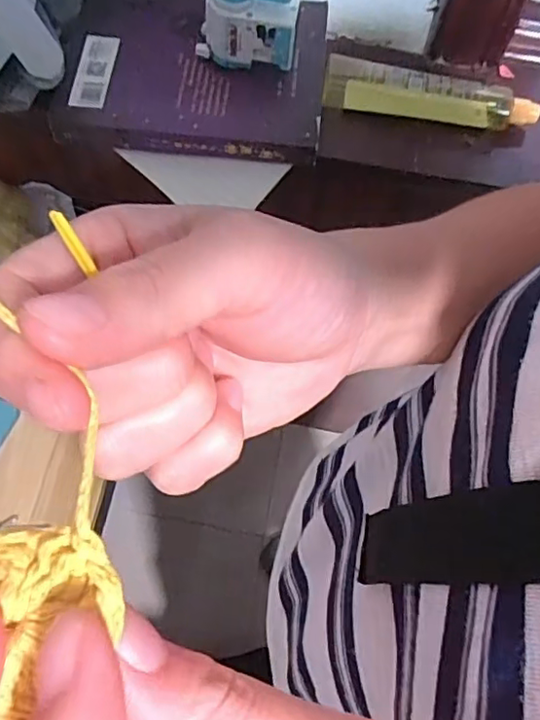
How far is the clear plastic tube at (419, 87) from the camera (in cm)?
56.1
